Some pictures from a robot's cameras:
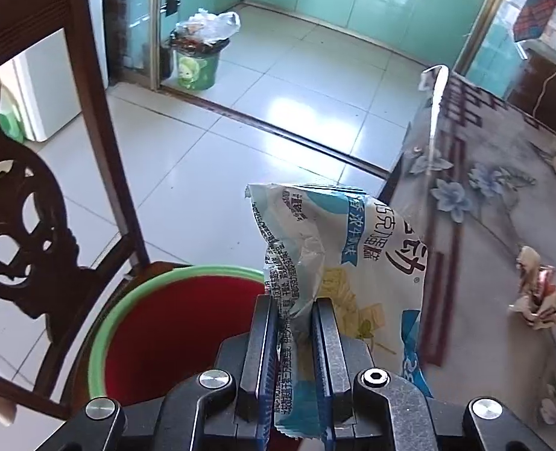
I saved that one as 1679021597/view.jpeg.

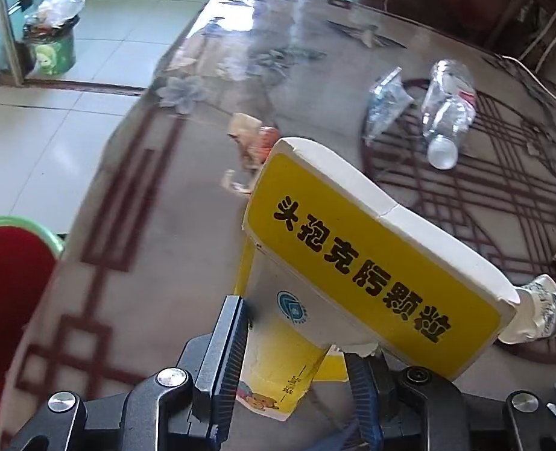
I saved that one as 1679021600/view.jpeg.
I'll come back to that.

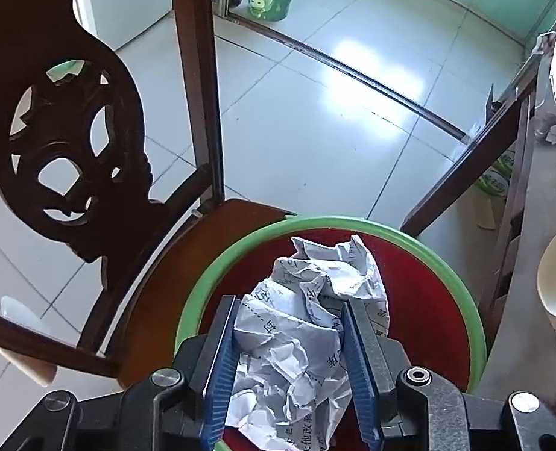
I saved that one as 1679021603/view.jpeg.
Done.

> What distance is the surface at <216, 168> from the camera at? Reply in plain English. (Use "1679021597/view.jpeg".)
The distance between the camera and the surface at <216, 168> comes out to 139 cm.
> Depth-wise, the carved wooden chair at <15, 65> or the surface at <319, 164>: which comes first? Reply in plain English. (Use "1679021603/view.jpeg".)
When the carved wooden chair at <15, 65> and the surface at <319, 164> are compared by distance to the camera, the closer is the carved wooden chair at <15, 65>.
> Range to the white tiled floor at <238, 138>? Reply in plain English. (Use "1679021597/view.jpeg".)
The distance between the camera and the white tiled floor at <238, 138> comes out to 151 cm.
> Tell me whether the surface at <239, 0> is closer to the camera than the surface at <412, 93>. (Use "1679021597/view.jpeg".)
No
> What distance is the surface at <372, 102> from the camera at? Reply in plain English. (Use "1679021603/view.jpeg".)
The estimated depth of the surface at <372, 102> from the camera is 134 cm.
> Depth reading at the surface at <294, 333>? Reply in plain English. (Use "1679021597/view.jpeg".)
Seen from the camera, the surface at <294, 333> lies at a depth of 11 cm.
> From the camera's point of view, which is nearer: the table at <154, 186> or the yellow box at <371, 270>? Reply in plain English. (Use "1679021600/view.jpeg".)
Between the table at <154, 186> and the yellow box at <371, 270>, the one closer to the camera is the yellow box.
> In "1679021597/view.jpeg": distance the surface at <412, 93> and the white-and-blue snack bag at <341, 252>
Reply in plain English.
Measured in 3D, the distance from the surface at <412, 93> to the white-and-blue snack bag at <341, 252> is 222 cm.
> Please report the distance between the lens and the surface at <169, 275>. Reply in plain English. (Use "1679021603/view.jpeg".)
The camera is separated from the surface at <169, 275> by 53 cm.
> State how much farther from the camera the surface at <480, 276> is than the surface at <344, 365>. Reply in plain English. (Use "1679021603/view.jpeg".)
The additional distance from the camera to the surface at <480, 276>, beyond the surface at <344, 365>, is 95 cm.
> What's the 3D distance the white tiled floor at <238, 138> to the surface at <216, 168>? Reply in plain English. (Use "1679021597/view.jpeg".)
The vector from the white tiled floor at <238, 138> to the surface at <216, 168> has a length of 21 cm.
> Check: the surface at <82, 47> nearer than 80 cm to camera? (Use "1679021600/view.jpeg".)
No
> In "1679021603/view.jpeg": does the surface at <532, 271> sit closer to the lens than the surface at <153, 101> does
Yes
